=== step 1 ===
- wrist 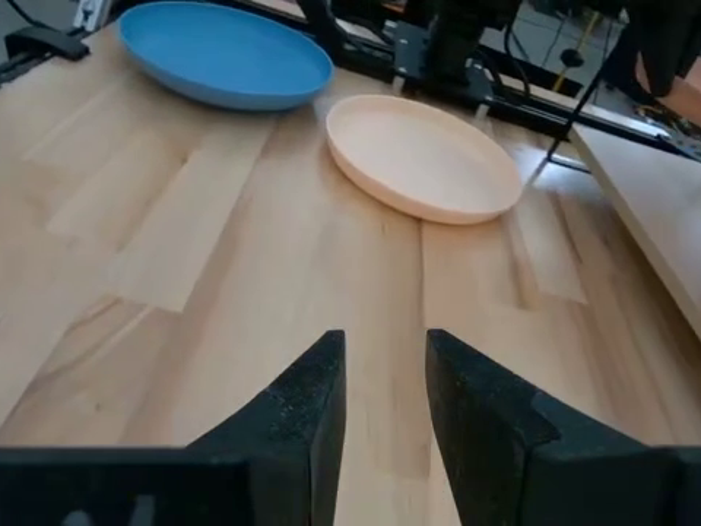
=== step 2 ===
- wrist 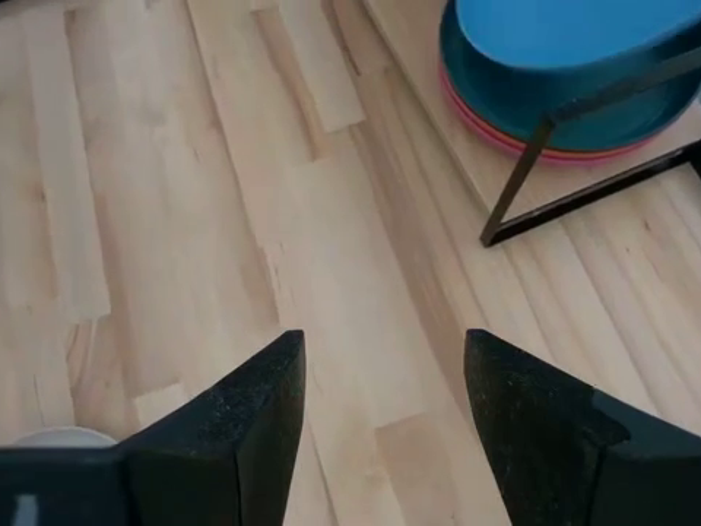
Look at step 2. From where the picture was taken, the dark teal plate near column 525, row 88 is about 350 millimeters away.
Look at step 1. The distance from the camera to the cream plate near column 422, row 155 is 451 millimeters.
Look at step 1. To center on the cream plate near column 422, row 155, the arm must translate right.
